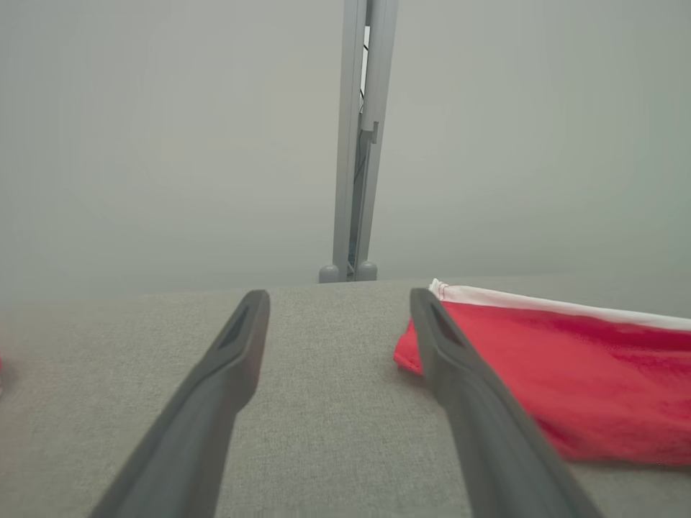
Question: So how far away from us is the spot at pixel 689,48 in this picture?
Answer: 0.591 m

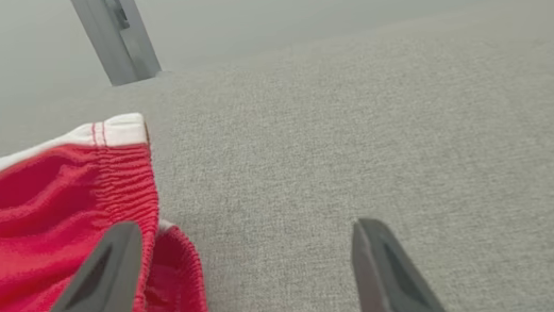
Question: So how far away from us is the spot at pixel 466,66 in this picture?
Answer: 0.301 m

